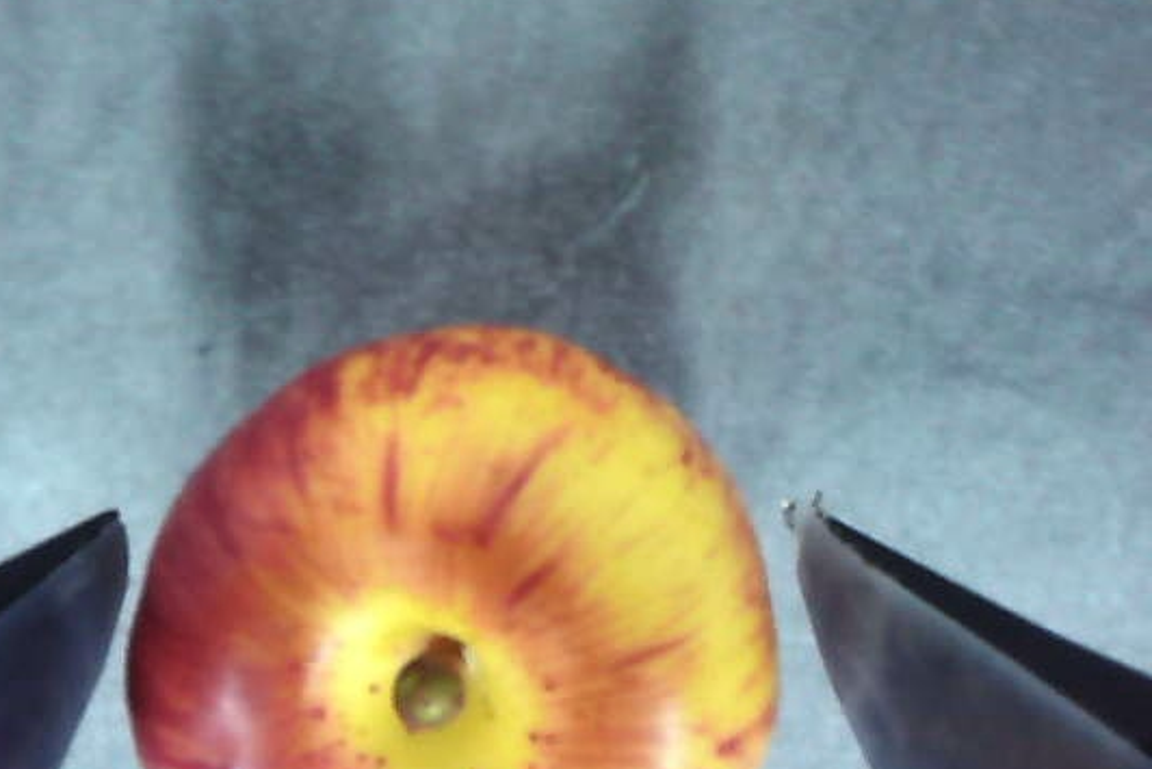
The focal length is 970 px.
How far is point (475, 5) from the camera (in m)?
0.138
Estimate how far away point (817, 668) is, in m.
0.161
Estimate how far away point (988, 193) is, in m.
0.142
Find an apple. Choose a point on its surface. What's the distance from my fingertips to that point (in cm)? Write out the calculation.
Where the fingertips would meet: pixel (475, 536), depth ≈ 13.4 cm
Apple: pixel (455, 590), depth ≈ 9.6 cm
Forward = object depth − fingertip depth = 9.6 − 13.4 = -3.8 cm
Right of the fingertips ≈ -0.2 cm
Down from the fingertips ≈ -0.2 cm
Total distance = √(forward² + right² + down²) = √((-3.8)² + (-0.2)² + (-0.2)²) = 3.8 cm
